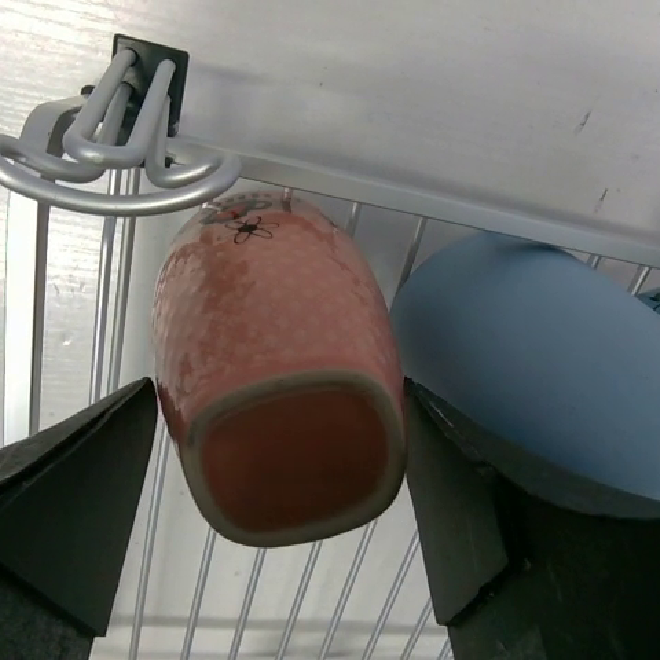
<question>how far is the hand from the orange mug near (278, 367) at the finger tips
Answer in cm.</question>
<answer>5 centimetres from the fingertips.</answer>
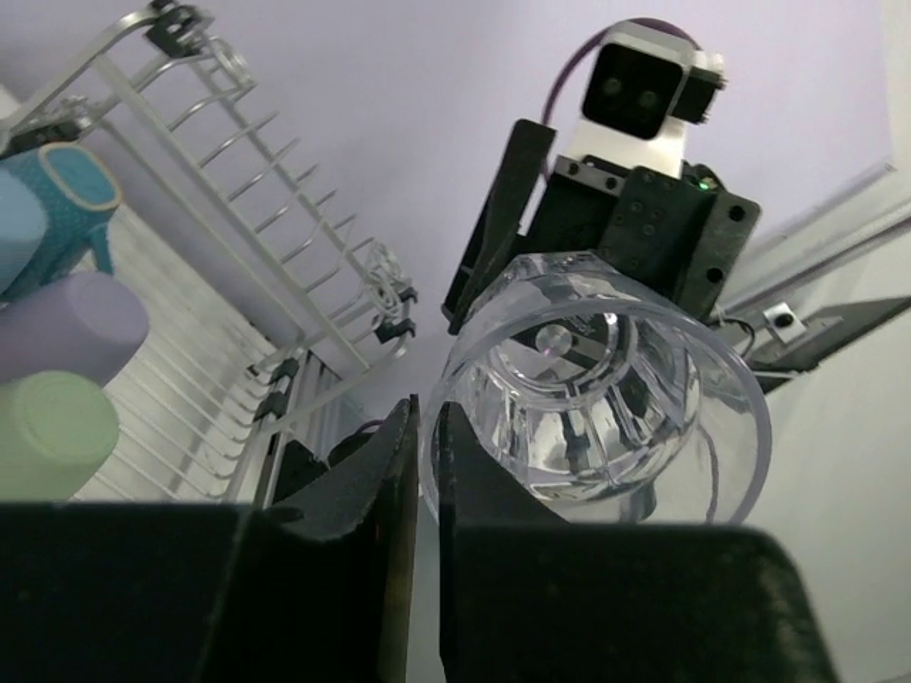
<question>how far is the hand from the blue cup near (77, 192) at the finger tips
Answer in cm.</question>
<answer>34 centimetres from the fingertips.</answer>
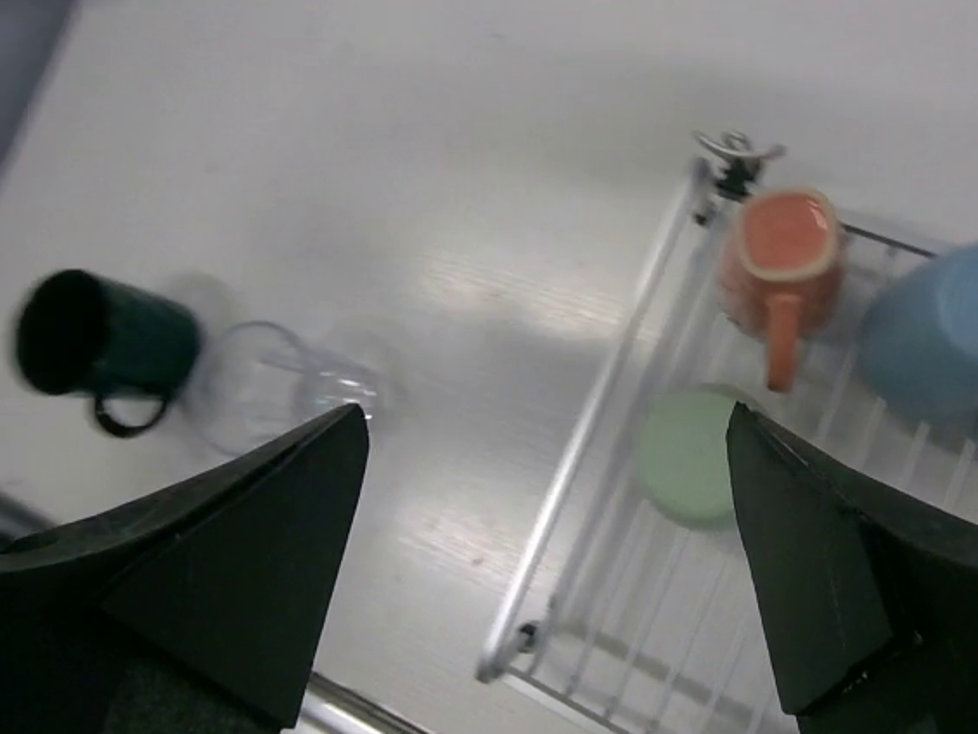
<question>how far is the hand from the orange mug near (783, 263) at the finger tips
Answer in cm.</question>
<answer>19 centimetres from the fingertips.</answer>
